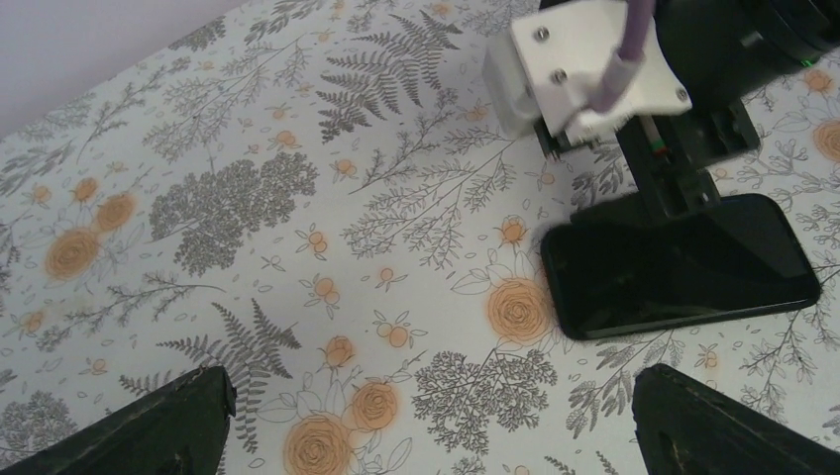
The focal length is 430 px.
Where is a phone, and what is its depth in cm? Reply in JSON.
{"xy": [709, 267], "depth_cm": 26.4}
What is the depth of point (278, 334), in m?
0.277
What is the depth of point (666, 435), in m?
0.082
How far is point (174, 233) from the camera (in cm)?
31.5
